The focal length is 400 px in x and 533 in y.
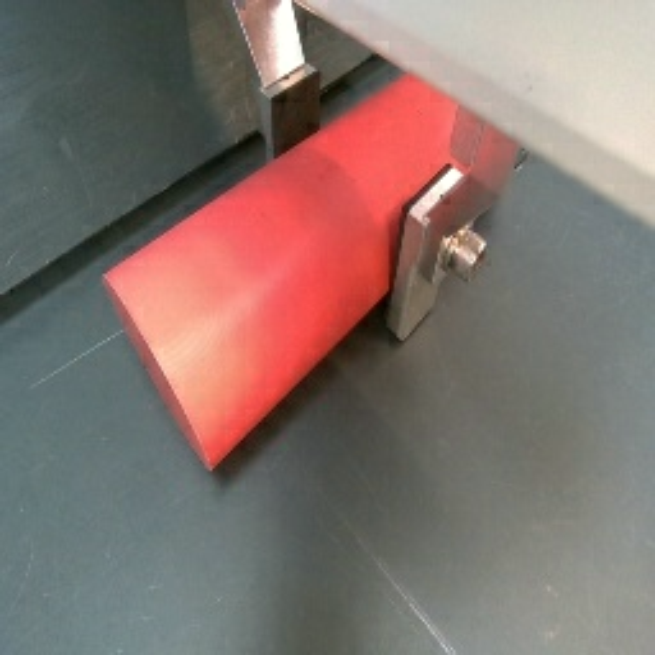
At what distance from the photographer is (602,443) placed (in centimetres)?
12.2

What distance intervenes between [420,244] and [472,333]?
0.128 ft

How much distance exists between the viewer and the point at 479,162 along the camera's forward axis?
4.30 inches

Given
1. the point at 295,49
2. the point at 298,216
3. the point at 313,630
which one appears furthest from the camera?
the point at 295,49

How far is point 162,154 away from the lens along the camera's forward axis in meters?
0.154

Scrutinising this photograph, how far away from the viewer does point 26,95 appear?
0.427 feet

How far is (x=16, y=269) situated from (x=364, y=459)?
121 millimetres

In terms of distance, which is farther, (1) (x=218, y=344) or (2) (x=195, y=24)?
(2) (x=195, y=24)

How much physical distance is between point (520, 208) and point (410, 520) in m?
0.118

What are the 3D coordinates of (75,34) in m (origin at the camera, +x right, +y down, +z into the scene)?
(-0.084, -0.077, 0.137)

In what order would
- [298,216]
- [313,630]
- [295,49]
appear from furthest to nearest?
[295,49]
[298,216]
[313,630]

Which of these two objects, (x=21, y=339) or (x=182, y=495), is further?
(x=21, y=339)

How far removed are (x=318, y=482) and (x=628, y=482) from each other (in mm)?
91

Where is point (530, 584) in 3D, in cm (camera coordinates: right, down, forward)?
(5.5, 4.9, 10.3)

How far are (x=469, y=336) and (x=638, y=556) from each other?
0.064 metres

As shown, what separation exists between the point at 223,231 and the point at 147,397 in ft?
0.150

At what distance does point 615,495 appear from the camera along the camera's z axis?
0.115 m

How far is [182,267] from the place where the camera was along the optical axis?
0.108 m

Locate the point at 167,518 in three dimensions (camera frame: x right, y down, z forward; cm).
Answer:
(-4.1, 3.8, 10.7)

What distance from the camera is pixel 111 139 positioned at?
0.144 m

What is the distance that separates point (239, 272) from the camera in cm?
11.0

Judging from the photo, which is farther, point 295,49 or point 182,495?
point 295,49

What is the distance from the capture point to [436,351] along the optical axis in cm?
13.5
